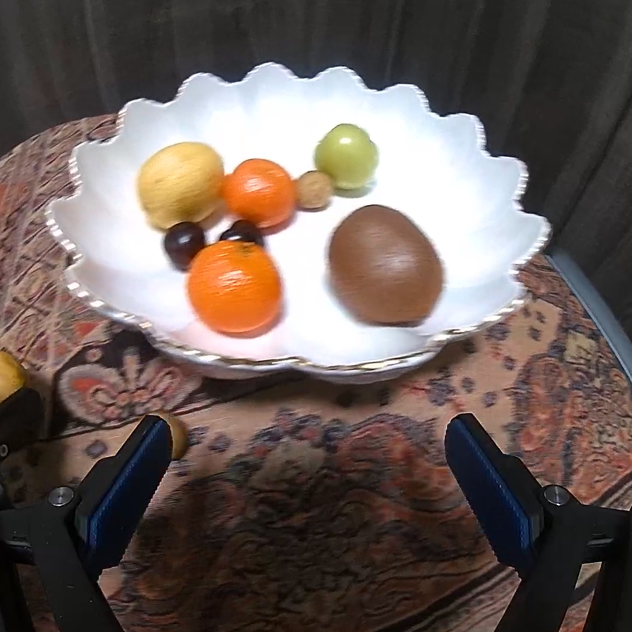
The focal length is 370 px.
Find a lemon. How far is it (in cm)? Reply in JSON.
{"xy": [177, 186], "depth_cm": 19.5}
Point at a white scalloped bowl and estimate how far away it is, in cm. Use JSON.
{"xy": [438, 175], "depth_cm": 24.6}
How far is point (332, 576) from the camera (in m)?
0.13
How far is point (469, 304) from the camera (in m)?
0.16
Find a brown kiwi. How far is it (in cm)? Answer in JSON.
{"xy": [385, 267], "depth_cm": 16.5}
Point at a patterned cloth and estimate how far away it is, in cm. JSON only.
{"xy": [311, 541], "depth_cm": 13.8}
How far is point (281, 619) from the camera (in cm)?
11.6
